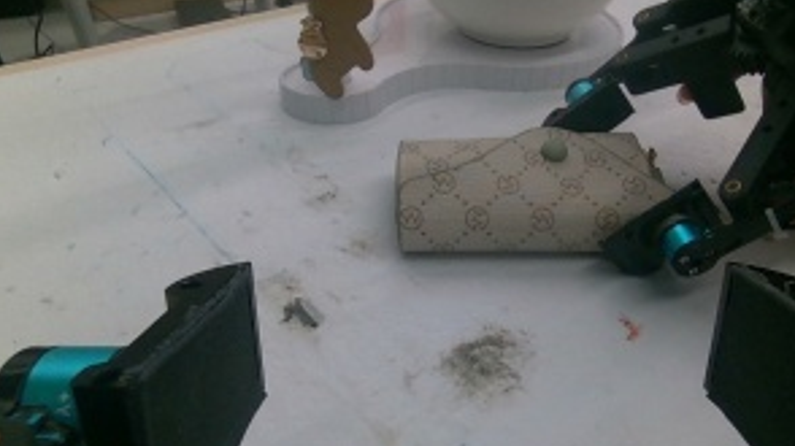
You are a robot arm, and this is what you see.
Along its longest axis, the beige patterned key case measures 10.1 centimeters.
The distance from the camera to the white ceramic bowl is 33.0 centimeters.
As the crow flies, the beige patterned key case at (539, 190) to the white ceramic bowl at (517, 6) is 16.7 centimeters.
